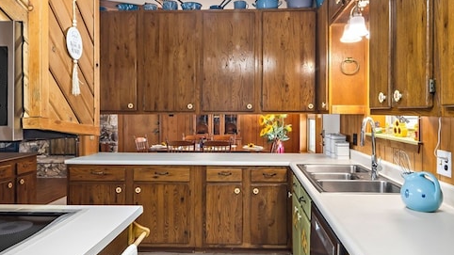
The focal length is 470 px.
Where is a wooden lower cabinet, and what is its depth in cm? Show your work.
Pixel: (194, 202)
Opposite edges: (68, 183), (286, 215)
Apparent size = √((286 - 68)² + (215 - 183)²) = 220 px
Actual size ≈ 216.5 cm
Depth = focal length · actual size / apparent size = 470 · 216.5 / 220 = 462.5 cm
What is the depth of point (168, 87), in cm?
511.7
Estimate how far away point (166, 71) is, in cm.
510.9
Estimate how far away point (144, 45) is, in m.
5.113
